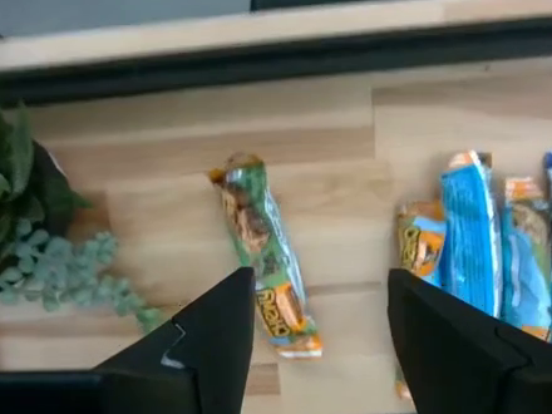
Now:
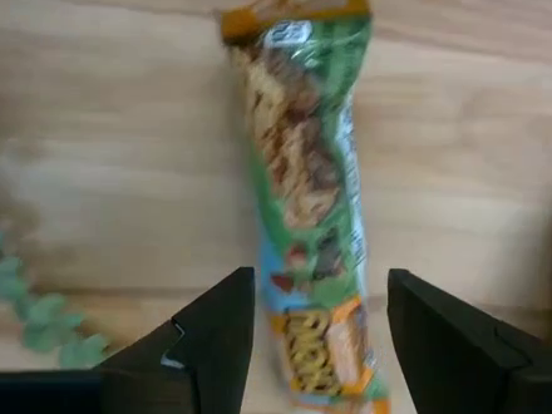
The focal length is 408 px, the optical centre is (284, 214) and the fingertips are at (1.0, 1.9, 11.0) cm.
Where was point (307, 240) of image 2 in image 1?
[258, 258]
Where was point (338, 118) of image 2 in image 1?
[263, 204]
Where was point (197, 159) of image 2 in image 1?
[208, 232]
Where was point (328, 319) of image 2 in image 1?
[274, 293]
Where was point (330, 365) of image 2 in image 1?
[281, 317]
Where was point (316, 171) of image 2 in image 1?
[256, 228]
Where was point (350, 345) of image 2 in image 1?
[289, 305]
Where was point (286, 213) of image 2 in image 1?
[247, 248]
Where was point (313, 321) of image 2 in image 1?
[268, 295]
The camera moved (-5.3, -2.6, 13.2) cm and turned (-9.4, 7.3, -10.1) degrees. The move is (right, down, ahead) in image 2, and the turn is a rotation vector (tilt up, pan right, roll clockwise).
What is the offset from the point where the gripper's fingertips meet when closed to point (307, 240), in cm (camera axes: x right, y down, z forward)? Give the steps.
Match in image 1: (258, 258)
Lens distortion: small
Without the rotation = (258, 258) rotated by (9.4, -7.3, 10.1) degrees = (204, 181)
Shift in x = 204 − 307 = -103 px
Pixels from centre = 204 − 284 = -80 px
Depth = (focal length × move right − pixels from centre × move ahead) ÷ shift = (408 × (-5.3) − (-80) × 13.2) ÷ (-103) = (-2162.4 − (-1056)) ÷ (-103) = -1106.4 ÷ (-103) = 10.7 cm
Right of the camera = (x − centre x) × depth ÷ focal length = (307 − 284) × 10.7 ÷ 408 = 0.6 cm
Down from the camera = (y − centre y) × depth ÷ focal length = (240 − 214) × 10.7 ÷ 408 = 0.7 cm
From the fingertips = (right, down, depth) − fingertips = (0.6, 0.7, 10.7) − (1.0, 1.9, 11.0) = (-0.4, -1.2, -0.3) cm
Between the fingers? maybe
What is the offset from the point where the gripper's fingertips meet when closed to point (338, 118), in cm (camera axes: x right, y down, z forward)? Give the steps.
Match in image 1: (263, 204)
Lens distortion: small
Without the rotation = (263, 204) rotated by (9.4, -7.3, 10.1) degrees = (218, 127)
Shift in x = 218 − 338 = -120 px
Pixels from centre = 218 − 284 = -66 px
Depth = (focal length × move right − pixels from centre × move ahead) ÷ shift = (408 × (-5.3) − (-66) × 13.2) ÷ (-120) = (-2162.4 − (-871.2)) ÷ (-120) = -1291.2 ÷ (-120) = 10.8 cm
Right of the camera = (x − centre x) × depth ÷ focal length = (338 − 284) × 10.8 ÷ 408 = 1.4 cm
Down from the camera = (y − centre y) × depth ÷ focal length = (118 − 214) × 10.8 ÷ 408 = -2.5 cm
From the fingertips = (right, down, depth) − fingertips = (1.4, -2.5, 10.8) − (1.0, 1.9, 11.0) = (0.4, -4.4, -0.2) cm
Between the fingers? no
